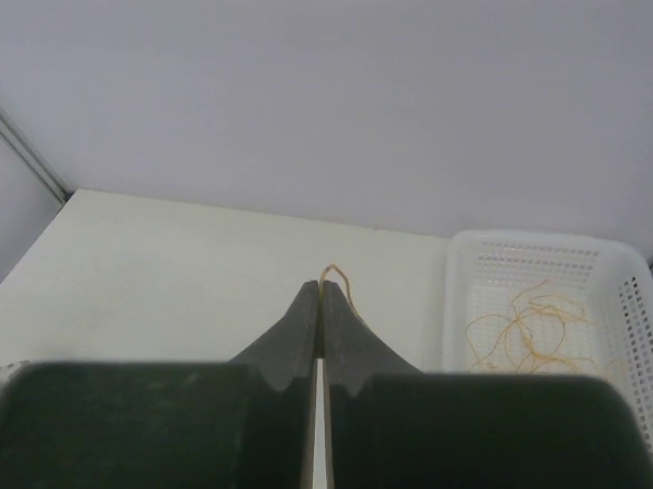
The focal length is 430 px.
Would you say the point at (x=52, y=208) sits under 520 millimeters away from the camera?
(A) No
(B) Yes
A

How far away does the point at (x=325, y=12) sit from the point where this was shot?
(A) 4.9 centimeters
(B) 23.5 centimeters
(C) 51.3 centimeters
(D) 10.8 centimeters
C

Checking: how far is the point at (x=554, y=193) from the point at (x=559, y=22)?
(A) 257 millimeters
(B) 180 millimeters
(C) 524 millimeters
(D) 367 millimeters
A

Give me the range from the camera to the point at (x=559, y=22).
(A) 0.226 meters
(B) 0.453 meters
B

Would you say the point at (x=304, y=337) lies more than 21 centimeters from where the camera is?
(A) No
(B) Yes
A

